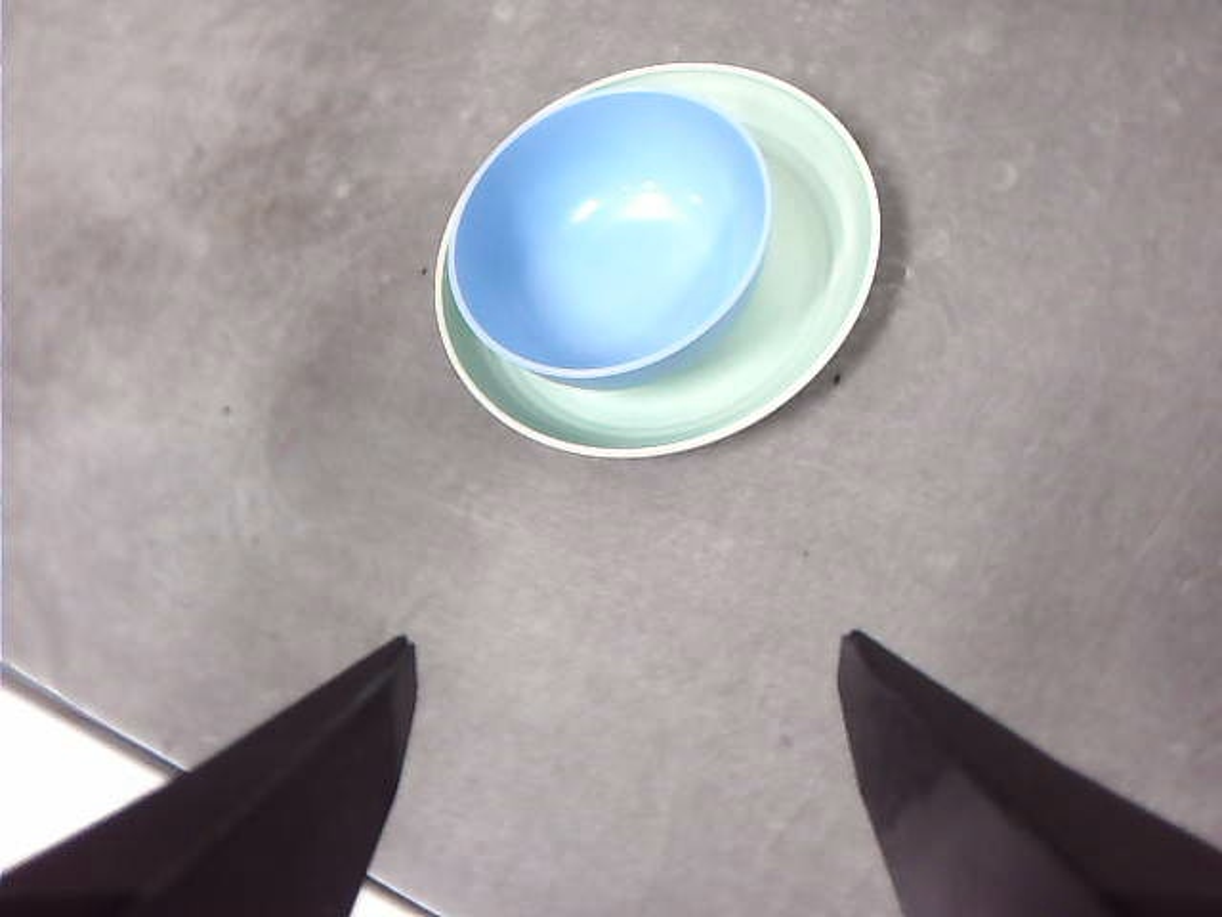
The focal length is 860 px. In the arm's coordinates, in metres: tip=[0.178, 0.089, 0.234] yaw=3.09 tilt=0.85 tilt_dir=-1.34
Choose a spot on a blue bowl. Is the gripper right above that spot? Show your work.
Blue bowl: at (613, 230)
Where the gripper would land: (806, 783)
Offset right in the picture ≈ -0.070 m
Offset up in the picture ≈ 0.251 m
Picture right, in the arm's axes = (cos(yaw), sin(yaw)) = (cos(3.09), sin(3.09)) = (-0.999, 0.052)
Picture up, in the arm's axes = (-sin(yaw), cos(yaw)) = (-0.052, -0.999)
Move = offset right × picture right + offset up × picture up = -0.070 × (-0.999, 0.052) + 0.251 × (-0.052, -0.999) = (0.057, -0.254) m
Goal = tip + move = (0.178, 0.089) + (0.057, -0.254) = (0.235, -0.165) m
Length of the move = √(0.057² + (-0.254)²) = 0.260 m
Lined up (within 0.02 m)? 0.260 ≥ 0.02, so no
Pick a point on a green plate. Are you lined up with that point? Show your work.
Green plate: at (787, 333)
Where the gripper would land: (806, 783)
Offset right in the picture ≈ 0.008 m (measured parallel to the ground, though from here the point appears left of the landing spot)
Offset up in the picture ≈ 0.182 m
Picture right, in the arm's axes = (cos(yaw), sin(yaw)) = (cos(3.09), sin(3.09)) = (-0.999, 0.052)
Picture up, in the arm's axes = (-sin(yaw), cos(yaw)) = (-0.052, -0.999)
Move = offset right × picture right + offset up × picture up = 0.008 × (-0.999, 0.052) + 0.182 × (-0.052, -0.999) = (-0.017, -0.181) m
Goal = tip + move = (0.178, 0.089) + (-0.017, -0.181) = (0.161, -0.092) m
Length of the move = √((-0.017)² + (-0.181)²) = 0.182 m
Lined up (within 0.02 m)? 0.182 ≥ 0.02, so no
